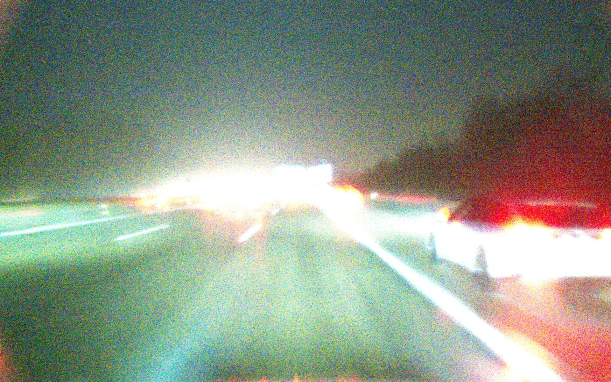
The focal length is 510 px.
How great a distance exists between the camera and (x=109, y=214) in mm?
28069

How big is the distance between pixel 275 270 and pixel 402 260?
304cm

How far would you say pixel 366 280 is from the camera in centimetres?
868

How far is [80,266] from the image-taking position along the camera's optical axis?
391 inches

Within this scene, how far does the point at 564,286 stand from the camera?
19.5ft

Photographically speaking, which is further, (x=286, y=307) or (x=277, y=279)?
(x=277, y=279)

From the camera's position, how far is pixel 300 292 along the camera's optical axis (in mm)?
7561

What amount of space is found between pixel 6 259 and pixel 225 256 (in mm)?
4617

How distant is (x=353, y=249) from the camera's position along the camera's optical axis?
13.4 m

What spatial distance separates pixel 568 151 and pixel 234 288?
37309mm

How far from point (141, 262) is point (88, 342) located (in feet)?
18.2

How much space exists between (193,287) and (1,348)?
3250 millimetres

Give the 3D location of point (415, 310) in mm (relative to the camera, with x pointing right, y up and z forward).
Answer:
(1333, -1489, 6557)

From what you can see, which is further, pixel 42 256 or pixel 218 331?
pixel 42 256

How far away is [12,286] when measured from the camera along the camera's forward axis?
7.96m

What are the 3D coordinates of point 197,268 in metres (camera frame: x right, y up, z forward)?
(-2.16, -1.47, 9.84)

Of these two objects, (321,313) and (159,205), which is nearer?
(321,313)

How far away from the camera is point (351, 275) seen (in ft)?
30.3

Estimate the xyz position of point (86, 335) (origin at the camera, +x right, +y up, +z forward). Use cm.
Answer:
(-235, -147, 539)

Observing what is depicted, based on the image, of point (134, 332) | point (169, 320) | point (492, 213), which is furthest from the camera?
point (492, 213)

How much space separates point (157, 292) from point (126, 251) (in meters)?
5.28

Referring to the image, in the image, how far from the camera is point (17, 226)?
62.2ft

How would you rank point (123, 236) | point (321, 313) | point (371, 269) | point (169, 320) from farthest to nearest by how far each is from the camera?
point (123, 236) → point (371, 269) → point (321, 313) → point (169, 320)
